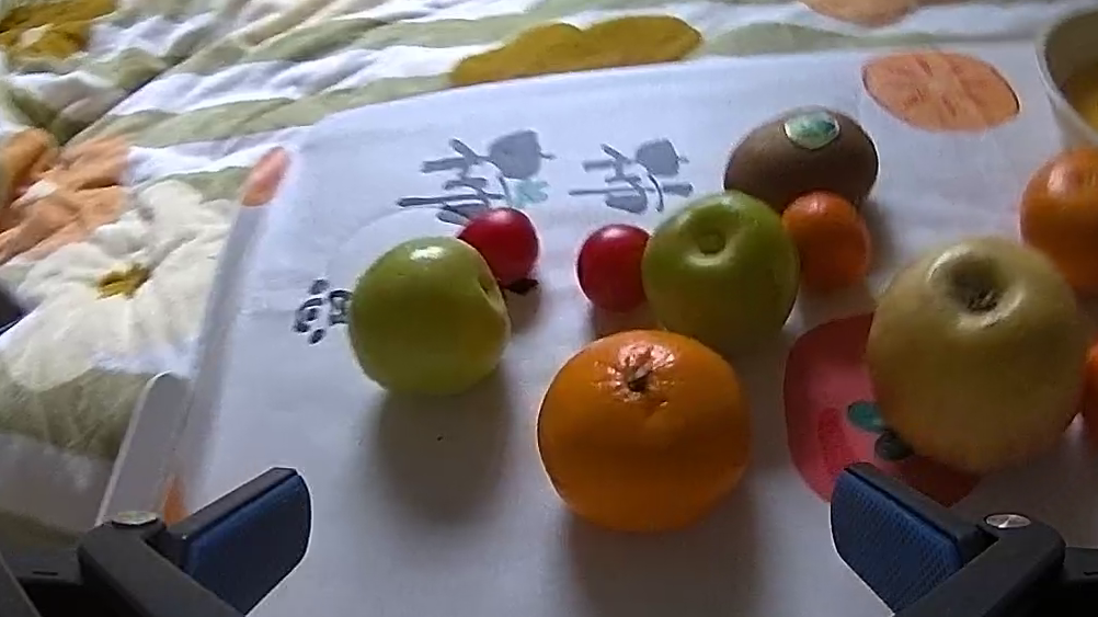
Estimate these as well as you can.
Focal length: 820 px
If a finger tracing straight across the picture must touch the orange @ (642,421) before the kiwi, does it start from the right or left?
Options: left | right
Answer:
left
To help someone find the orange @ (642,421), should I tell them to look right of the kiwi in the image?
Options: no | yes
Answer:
no
